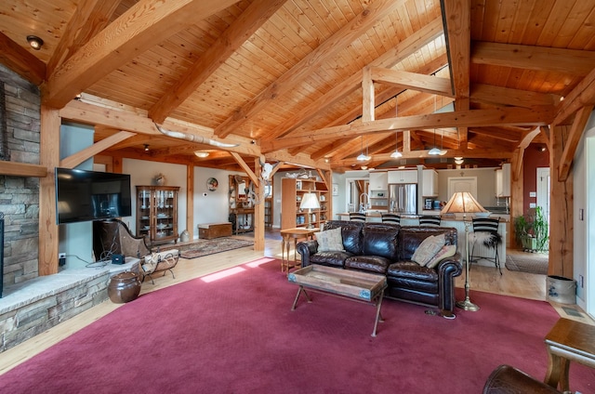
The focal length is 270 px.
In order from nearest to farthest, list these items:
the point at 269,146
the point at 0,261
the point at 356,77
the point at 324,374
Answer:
the point at 324,374
the point at 0,261
the point at 356,77
the point at 269,146

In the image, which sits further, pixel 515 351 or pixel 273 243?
pixel 273 243

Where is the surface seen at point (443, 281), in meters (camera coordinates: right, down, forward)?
(1.71, 0.98, 3.13)

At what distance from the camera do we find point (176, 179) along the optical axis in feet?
26.4

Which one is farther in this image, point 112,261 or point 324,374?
point 112,261

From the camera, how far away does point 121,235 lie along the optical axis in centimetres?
452

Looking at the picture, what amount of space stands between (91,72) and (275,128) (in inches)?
156

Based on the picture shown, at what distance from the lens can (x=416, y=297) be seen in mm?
3330

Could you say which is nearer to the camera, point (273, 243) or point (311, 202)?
point (311, 202)

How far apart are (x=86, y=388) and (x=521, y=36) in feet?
16.7

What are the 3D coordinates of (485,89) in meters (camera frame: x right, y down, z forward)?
(2.96, -1.69, 4.22)

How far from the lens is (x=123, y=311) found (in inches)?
126

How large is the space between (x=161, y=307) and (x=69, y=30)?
3201 millimetres

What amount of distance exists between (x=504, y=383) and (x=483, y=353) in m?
1.18

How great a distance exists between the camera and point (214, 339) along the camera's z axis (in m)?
2.57

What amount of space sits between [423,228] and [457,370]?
7.34 ft

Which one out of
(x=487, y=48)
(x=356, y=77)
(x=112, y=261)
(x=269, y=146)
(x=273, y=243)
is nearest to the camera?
(x=487, y=48)

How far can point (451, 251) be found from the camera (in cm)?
330

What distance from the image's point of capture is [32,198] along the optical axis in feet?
10.3

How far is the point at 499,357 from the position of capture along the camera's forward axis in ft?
7.48

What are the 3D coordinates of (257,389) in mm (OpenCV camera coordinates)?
(-280, 1367, 1902)

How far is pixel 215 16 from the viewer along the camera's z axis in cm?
320

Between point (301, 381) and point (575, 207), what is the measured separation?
4090 millimetres
